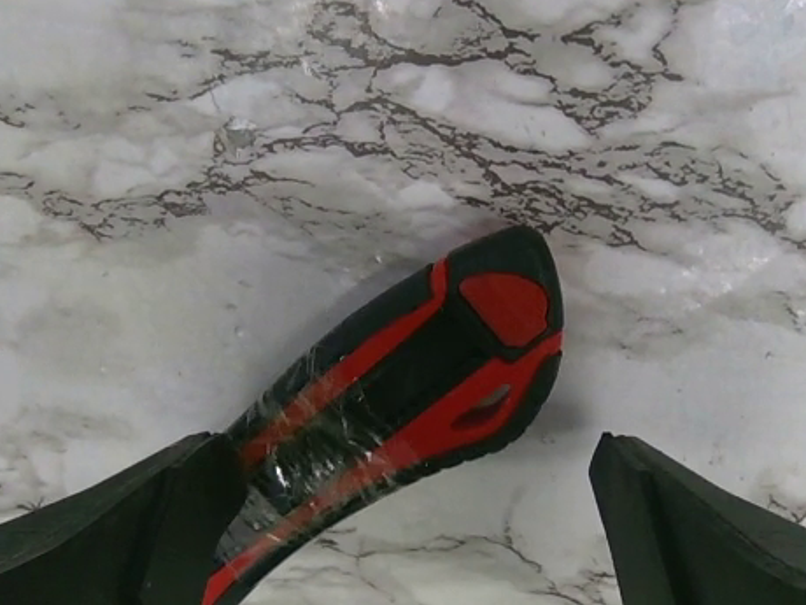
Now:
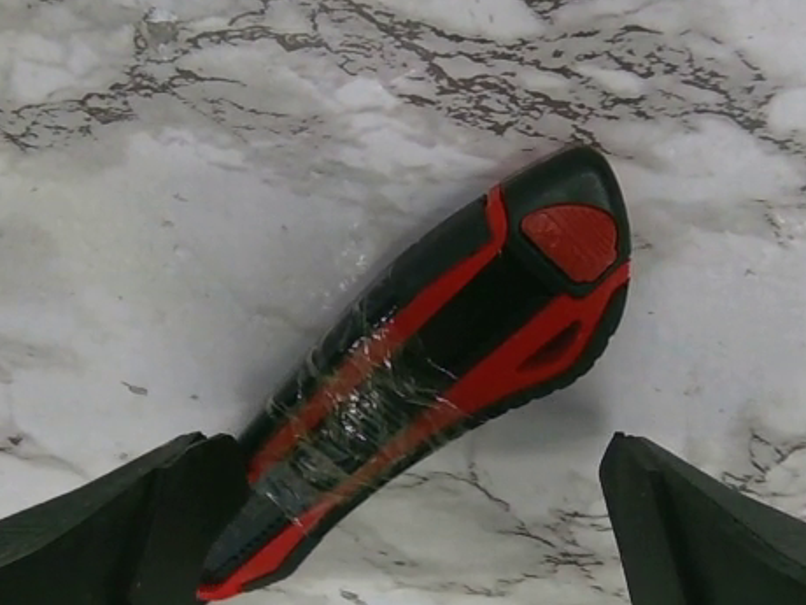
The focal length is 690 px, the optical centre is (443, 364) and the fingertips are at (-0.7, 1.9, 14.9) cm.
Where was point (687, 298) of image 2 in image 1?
[713, 378]
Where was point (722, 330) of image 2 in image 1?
[745, 406]
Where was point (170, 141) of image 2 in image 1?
[239, 233]
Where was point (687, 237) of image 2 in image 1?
[715, 324]
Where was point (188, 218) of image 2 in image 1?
[251, 302]
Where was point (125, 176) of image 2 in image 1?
[194, 263]
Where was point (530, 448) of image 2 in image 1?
[561, 512]
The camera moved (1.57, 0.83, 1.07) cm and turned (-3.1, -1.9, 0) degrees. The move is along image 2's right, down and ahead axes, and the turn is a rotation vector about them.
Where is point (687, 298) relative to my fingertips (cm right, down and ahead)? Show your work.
Match in image 1: (713, 378)
Lens distortion: small
Without the rotation = (713, 378) rotated by (3.1, 1.9, 0) degrees = (740, 341)
Disparity in x = 740 - 687 = 53 px
Pixels from centre = 740 - 443 = 297 px
Depth = (focal length * move right - pixels from centre * move ahead) / disparity = (690 * 1.57 - 297 * 1.07) / 53 = (1083.3 - 317.79) / 53 = 765.51 / 53 = 14.4 cm
Right of the camera = (x - centre x) * depth / focal length = (687 - 443) * 14.4 / 690 = 5.1 cm
Down from the camera = (y - centre y) * depth / focal length = (298 - 364) * 14.4 / 690 = -1.4 cm
From the fingertips = (right, down, depth) - fingertips = (5.1, -1.4, 14.4) - (-0.7, 1.9, 14.9) = (5.8, -3.3, -0.5) cm
Between the fingers? no
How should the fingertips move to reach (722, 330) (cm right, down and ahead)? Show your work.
Match in image 1: (745, 406)
Lens distortion: small
Without the rotation = (745, 406) rotated by (3.1, 1.9, 0) degrees = (772, 369)
Disparity in x = 772 - 722 = 50 px
Pixels from centre = 772 - 443 = 329 px
Depth = (focal length * move right - pixels from centre * move ahead) / disparity = (690 * 1.57 - 329 * 1.07) / 50 = (1083.3 - 352.03) / 50 = 731.27 / 50 = 14.6 cm
Right of the camera = (x - centre x) * depth / focal length = (722 - 443) * 14.6 / 690 = 5.9 cm
Down from the camera = (y - centre y) * depth / focal length = (330 - 364) * 14.6 / 690 = -0.7 cm
From the fingertips = (right, down, depth) - fingertips = (5.9, -0.7, 14.6) - (-0.7, 1.9, 14.9) = (6.6, -2.6, -0.3) cm
Between the fingers? no
